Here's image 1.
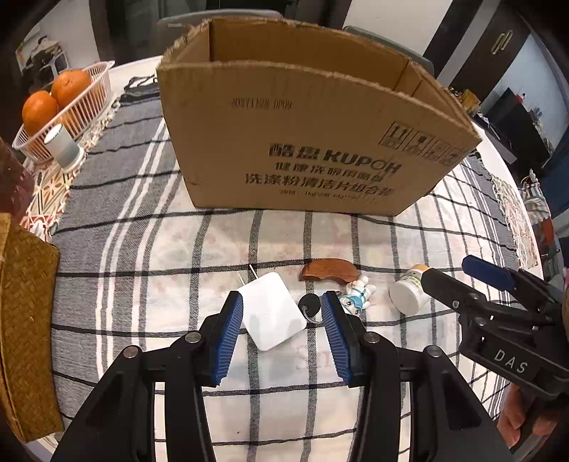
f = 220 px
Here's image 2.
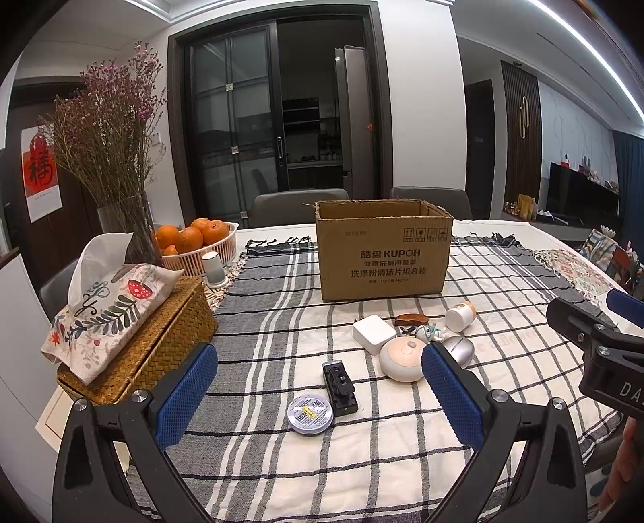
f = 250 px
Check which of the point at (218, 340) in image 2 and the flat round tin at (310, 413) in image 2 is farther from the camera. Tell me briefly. The point at (218, 340) in image 2.
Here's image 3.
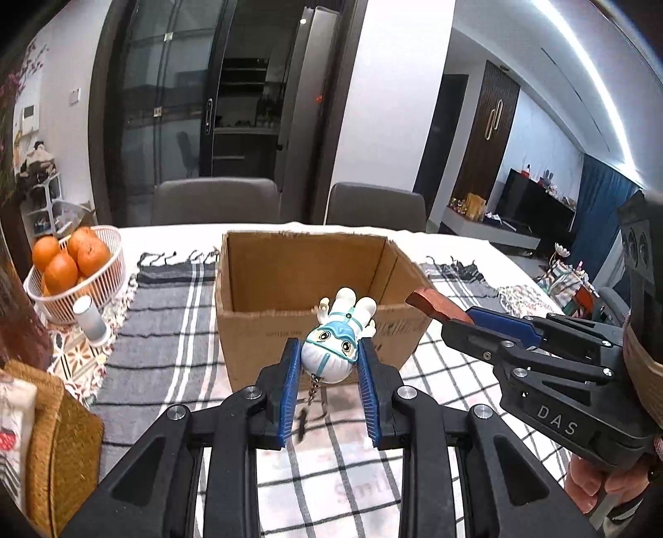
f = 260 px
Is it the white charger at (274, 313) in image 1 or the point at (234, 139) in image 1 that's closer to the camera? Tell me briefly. Going with the point at (234, 139) in image 1.
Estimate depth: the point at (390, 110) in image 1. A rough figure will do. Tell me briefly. It's roughly 10 centimeters from the lens.
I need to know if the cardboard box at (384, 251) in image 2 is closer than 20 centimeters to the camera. No
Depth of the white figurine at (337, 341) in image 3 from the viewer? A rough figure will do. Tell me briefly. Roughly 11 centimeters from the viewpoint.
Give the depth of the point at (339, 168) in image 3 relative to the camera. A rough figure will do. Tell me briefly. Around 142 centimeters.
